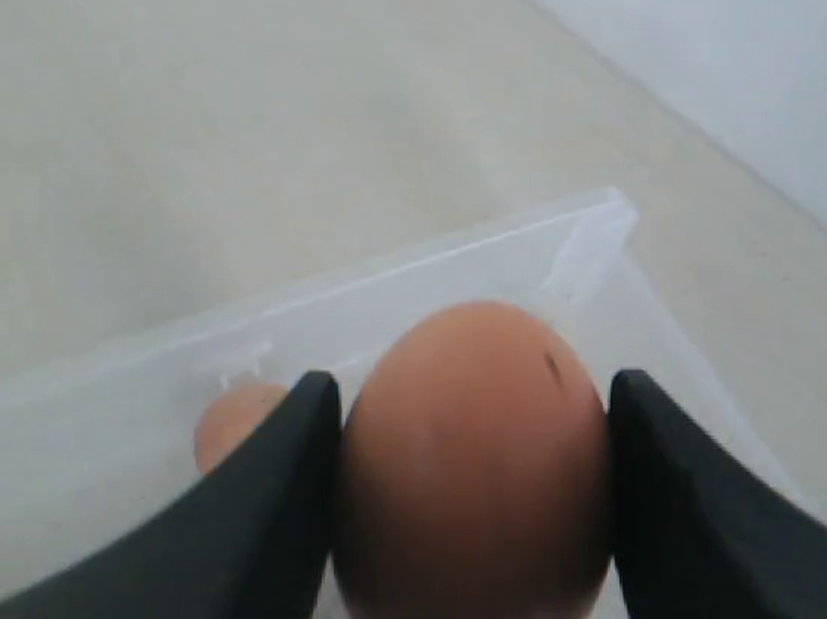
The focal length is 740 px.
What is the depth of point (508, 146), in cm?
44.8
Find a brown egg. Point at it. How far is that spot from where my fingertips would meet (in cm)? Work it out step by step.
Where the fingertips would meet: at (475, 424), depth ≈ 12.0 cm
Brown egg: at (475, 484), depth ≈ 9.1 cm
Ahead = object depth - fingertip depth = 9.1 - 12.0 = -2.9 cm
Right of the fingertips ≈ 0.0 cm
Down from the fingertips ≈ 0.0 cm
Distance = √(ahead² + right² + down²) = √((-2.9)² + 0.0² + 0.0²) = 2.9 cm
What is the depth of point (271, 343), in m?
0.294
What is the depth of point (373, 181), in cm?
40.7
